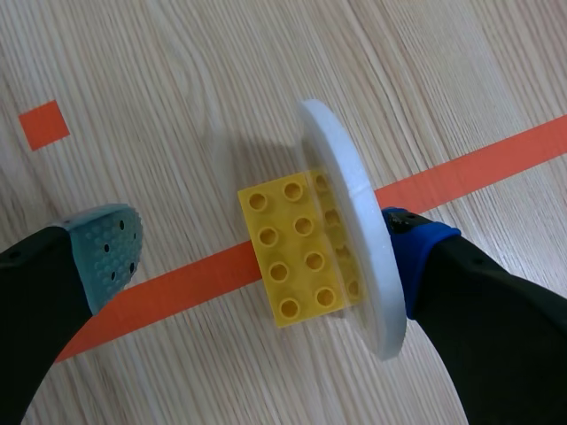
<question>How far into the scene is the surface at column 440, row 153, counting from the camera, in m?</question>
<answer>Its depth is about 0.187 meters.</answer>
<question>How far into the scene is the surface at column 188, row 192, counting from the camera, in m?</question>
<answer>Its depth is about 0.176 meters.</answer>
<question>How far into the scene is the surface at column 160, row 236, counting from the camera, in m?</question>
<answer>Its depth is about 0.173 meters.</answer>
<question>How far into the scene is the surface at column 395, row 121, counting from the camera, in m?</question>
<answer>Its depth is about 0.187 meters.</answer>
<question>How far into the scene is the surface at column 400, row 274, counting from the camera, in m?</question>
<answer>Its depth is about 0.103 meters.</answer>
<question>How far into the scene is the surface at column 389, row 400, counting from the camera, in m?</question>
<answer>Its depth is about 0.171 meters.</answer>
